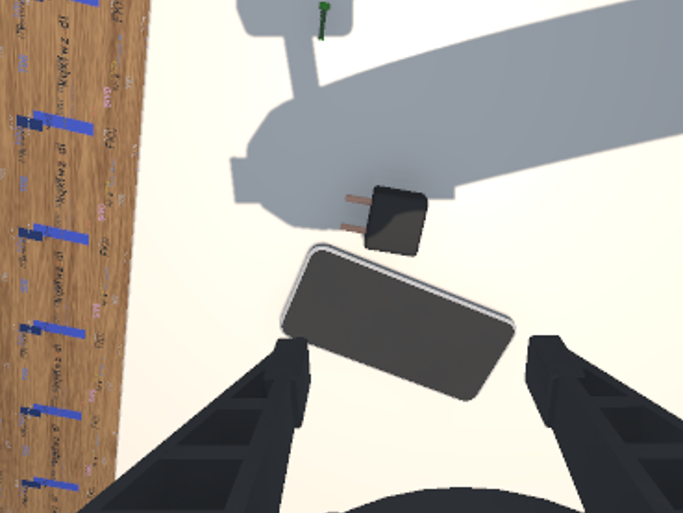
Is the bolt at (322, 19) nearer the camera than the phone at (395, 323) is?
yep

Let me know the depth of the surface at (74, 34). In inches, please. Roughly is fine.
It's roughly 39 inches from the lens.

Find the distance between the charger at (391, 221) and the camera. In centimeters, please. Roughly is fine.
Roughly 28 centimeters.

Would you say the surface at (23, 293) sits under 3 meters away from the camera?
yep

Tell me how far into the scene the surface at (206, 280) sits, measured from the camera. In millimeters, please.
I'd say 326 millimeters.

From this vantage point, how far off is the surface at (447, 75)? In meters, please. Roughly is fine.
It's 0.26 meters away.

